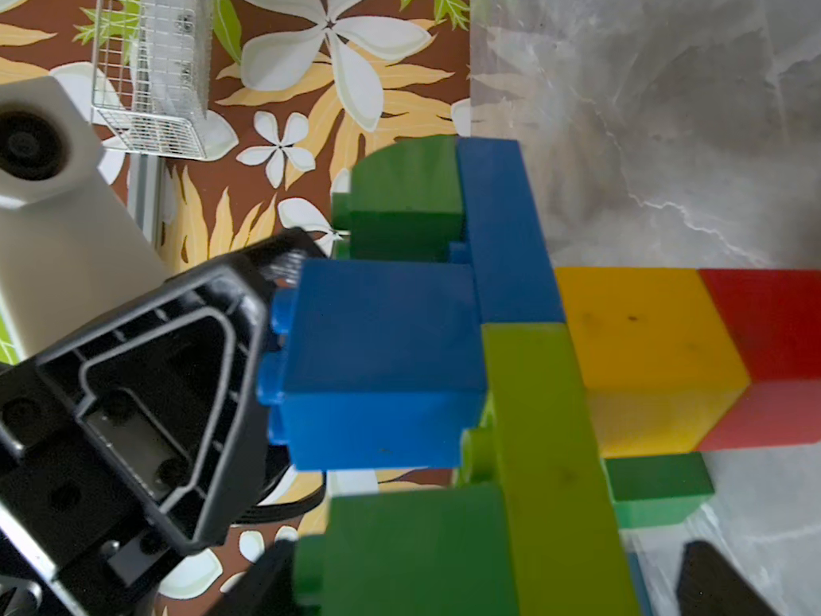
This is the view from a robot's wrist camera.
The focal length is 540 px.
fingertip centering move for the blue brick at pixel column 504, row 238 - Right by 0.00 metres and up by 0.03 metres
the small green brick at pixel column 398, row 212 vertical displacement from end effector boresight, wrist camera - Up by 0.04 metres
gripper approach distance the blue brick at pixel column 504, row 238 - 0.06 metres
the lego at pixel column 818, row 368 left-right relation to gripper - Right
jaw tips to the small green brick at pixel column 398, row 212 forward along the gripper's pointing direction - 0.06 metres
forward reach from the jaw tips to the lego at pixel column 818, row 368 - 0.04 metres
